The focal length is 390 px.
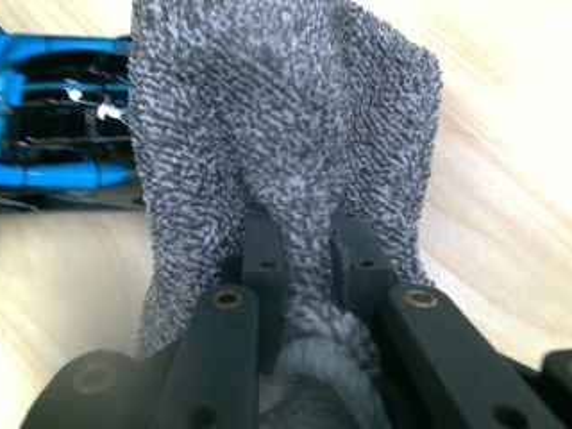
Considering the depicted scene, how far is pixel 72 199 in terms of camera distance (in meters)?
0.139

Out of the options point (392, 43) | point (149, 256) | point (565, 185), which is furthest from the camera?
point (565, 185)

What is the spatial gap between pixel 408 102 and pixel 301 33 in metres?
0.042

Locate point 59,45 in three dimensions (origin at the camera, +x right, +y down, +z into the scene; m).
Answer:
(-0.081, -0.061, 0.135)

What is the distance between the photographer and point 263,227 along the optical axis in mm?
90

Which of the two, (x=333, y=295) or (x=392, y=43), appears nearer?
(x=333, y=295)

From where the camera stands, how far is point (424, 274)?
0.341 ft

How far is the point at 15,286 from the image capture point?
0.137 m

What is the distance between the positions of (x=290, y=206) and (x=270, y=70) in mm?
32

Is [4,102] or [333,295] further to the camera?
[4,102]

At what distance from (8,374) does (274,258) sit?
0.384ft

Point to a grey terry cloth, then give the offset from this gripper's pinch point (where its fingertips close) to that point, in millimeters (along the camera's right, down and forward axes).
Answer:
(281, 117), offset (-4, -30, -20)

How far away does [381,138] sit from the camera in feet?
0.380

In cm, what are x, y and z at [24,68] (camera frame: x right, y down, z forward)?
(-9.2, -5.1, 13.1)

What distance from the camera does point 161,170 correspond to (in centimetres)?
9.3

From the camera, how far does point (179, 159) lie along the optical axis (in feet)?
0.303

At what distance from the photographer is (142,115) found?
9.1cm

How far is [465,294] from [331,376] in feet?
0.335
